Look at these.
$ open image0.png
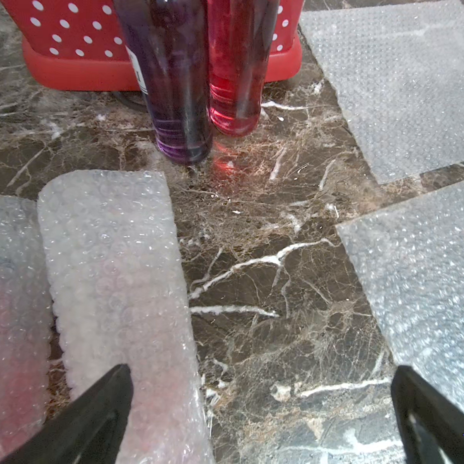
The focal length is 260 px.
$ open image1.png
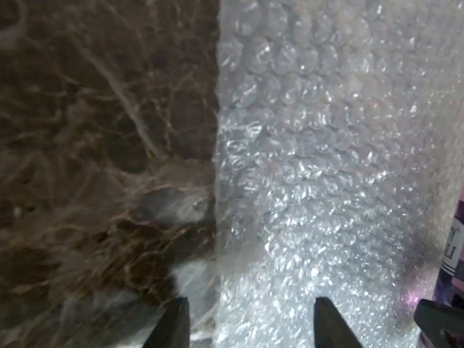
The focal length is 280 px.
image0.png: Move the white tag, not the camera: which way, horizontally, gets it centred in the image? right
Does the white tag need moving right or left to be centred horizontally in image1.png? left
